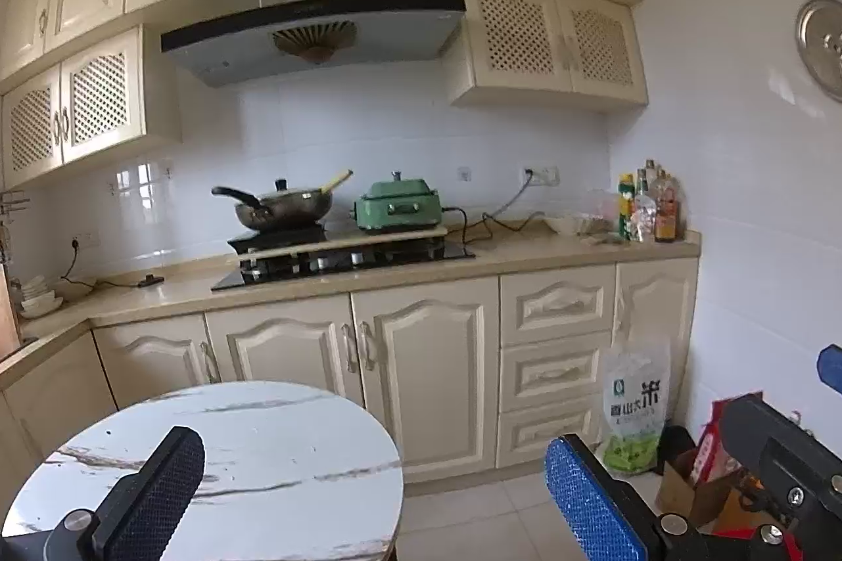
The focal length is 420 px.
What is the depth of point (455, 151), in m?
1.63
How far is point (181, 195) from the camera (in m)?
1.55
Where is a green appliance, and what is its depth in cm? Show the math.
Location: (401, 203)
Opposite edges: (355, 203), (438, 197)
Apparent span = √((438 − 355)² + (203 − 197)²) = 83 px
Actual span ≈ 26.0 cm
Depth = focal length × actual span / apparent span = 420 × 26.0 / 83 = 131.6 cm
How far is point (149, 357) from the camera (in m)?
1.19
